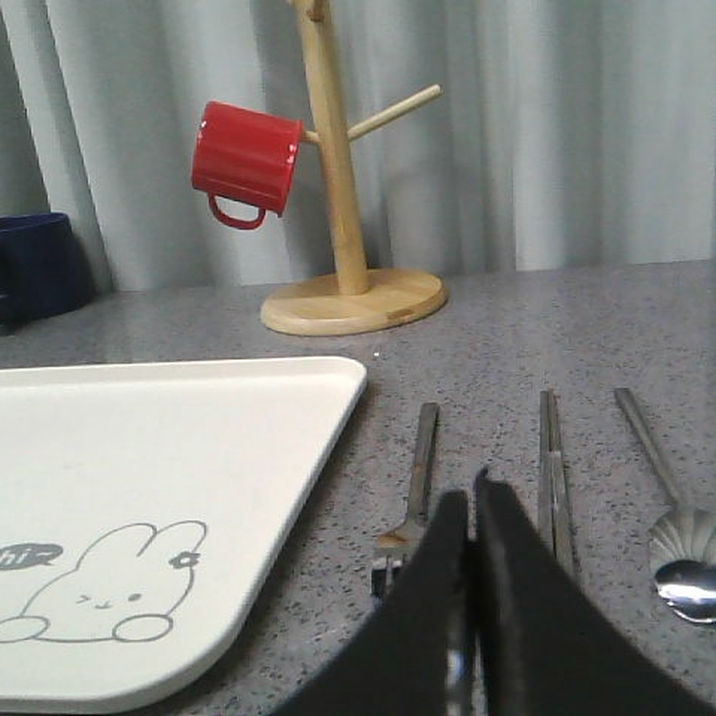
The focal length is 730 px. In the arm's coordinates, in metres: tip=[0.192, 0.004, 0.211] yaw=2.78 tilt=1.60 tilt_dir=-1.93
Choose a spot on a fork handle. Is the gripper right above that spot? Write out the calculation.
Fork handle: pixel (416, 507)
Spot straight below the gripper: below the image
Error right in the image ≈ -0.034 m
Error up in the image ≈ 0.174 m
Image right, in the arm's axes = (cos(yaw), sin(yaw)) = (cos(2.78), sin(2.78)) = (-0.935, 0.354)
Image up, in the arm's axes = (-sin(yaw), cos(yaw)) = (-0.354, -0.935)
Move = error right × image right + error up × image up = -0.034 × (-0.935, 0.354) + 0.174 × (-0.354, -0.935) = (-0.030, -0.175) m
Goal = tip + move = (0.192, 0.004) + (-0.030, -0.175) = (0.162, -0.171) m
Length of the move = √((-0.030)² + (-0.175)²) = 0.178 m
Lined up (within 0.02 m)? 0.178 ≥ 0.02, so no
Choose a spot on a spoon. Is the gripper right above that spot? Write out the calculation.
Spoon: pixel (704, 567)
Spot straight below the gripper: below the image
Error right in the image ≈ 0.069 m
Error up in the image ≈ 0.114 m
Image right, in the arm's axes = (cos(yaw), sin(yaw)) = (cos(2.78), sin(2.78)) = (-0.935, 0.354)
Image up, in the arm's axes = (-sin(yaw), cos(yaw)) = (-0.354, -0.935)
Move = error right × image right + error up × image up = 0.069 × (-0.935, 0.354) + 0.114 × (-0.354, -0.935) = (-0.105, -0.082) m
Goal = tip + move = (0.192, 0.004) + (-0.105, -0.082) = (0.087, -0.078) m
Length of the move = √((-0.105)² + (-0.082)²) = 0.133 m
Lined up (within 0.02 m)? 0.133 ≥ 0.02, so no
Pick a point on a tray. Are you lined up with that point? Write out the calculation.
Tray: pixel (151, 484)
Spot straight below the gripper: below the image
Error right in the image ≈ -0.163 m
Error up in the image ≈ 0.209 m
Image right, in the arm's axes = (cos(yaw), sin(yaw)) = (cos(2.78), sin(2.78)) = (-0.935, 0.354)
Image up, in the arm's axes = (-sin(yaw), cos(yaw)) = (-0.354, -0.935)
Move = error right × image right + error up × image up = -0.163 × (-0.935, 0.354) + 0.209 × (-0.354, -0.935) = (0.078, -0.253) m
Goal = tip + move = (0.192, 0.004) + (0.078, -0.253) = (0.270, -0.249) m
Length of the move = √(0.078² + (-0.253)²) = 0.265 m
Lined up (within 0.02 m)? 0.265 ≥ 0.02, so no
